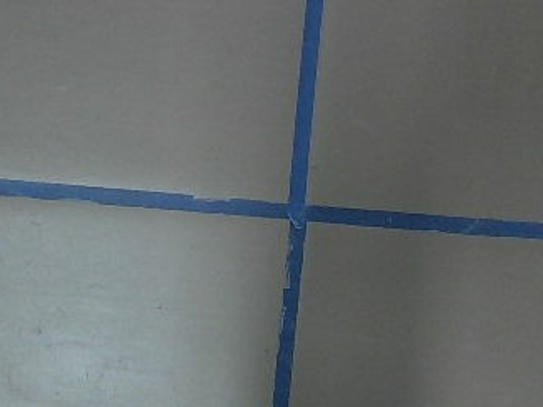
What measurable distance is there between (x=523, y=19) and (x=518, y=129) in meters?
0.063

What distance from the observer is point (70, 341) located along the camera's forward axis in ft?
1.505

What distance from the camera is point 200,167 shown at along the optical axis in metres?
0.462

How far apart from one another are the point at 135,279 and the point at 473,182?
210mm

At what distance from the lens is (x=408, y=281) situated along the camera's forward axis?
0.471 meters

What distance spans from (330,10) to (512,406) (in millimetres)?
262

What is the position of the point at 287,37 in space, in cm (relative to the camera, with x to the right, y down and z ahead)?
(0.9, -9.7, 46.4)

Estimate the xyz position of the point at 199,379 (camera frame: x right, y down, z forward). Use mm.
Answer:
(-44, 108, 464)

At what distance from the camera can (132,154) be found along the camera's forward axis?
1.507 ft

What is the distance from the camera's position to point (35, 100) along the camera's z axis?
0.455 meters

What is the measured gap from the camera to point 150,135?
18.11 inches

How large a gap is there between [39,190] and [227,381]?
0.533 feet

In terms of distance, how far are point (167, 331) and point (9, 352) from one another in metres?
0.099

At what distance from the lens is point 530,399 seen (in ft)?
1.566

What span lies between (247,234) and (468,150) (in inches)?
5.50

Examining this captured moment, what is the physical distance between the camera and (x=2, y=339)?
45.6cm

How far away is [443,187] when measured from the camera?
47.2 centimetres

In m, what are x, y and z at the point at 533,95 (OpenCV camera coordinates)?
(0.153, -0.062, 0.474)
